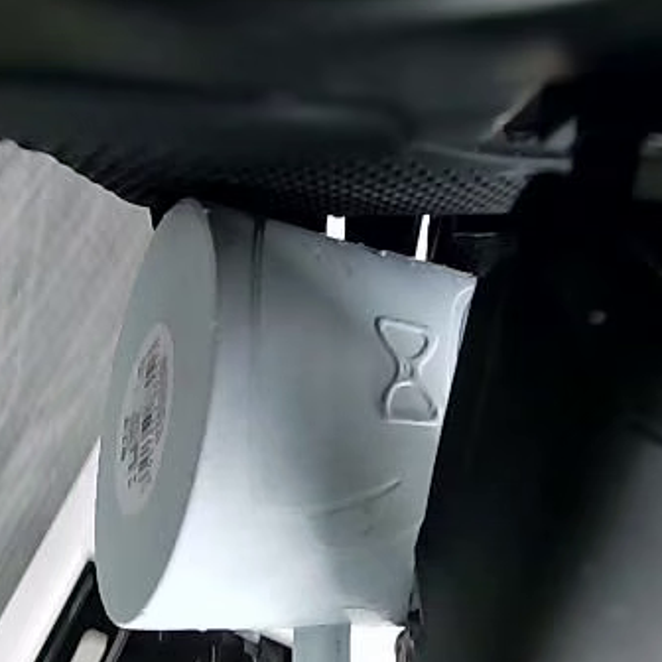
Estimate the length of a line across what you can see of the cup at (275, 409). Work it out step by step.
True span ≈ 5.6 cm
Endpoints: (229, 629), (314, 230)
Apparent span = √((314 - 229)² + (629 - 230)²) = 408 px
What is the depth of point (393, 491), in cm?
7.7
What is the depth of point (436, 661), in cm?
6.6
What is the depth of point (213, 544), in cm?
7.2
